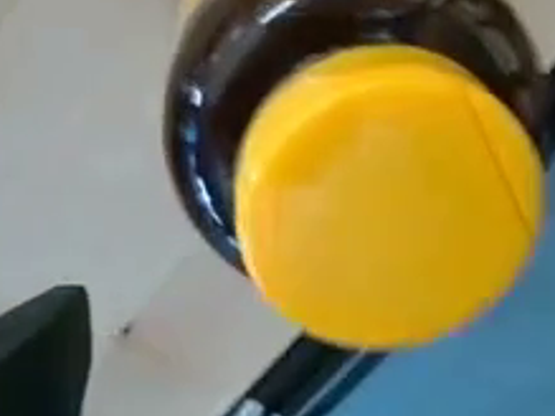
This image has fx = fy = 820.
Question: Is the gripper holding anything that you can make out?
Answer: Not clearly visible

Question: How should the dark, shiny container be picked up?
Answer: Grip its sides gently and keep it level

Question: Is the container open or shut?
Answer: It looks shut, with its lid in place.

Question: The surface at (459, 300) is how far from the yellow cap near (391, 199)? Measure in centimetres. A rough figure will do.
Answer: Around 2 cm, point to point.

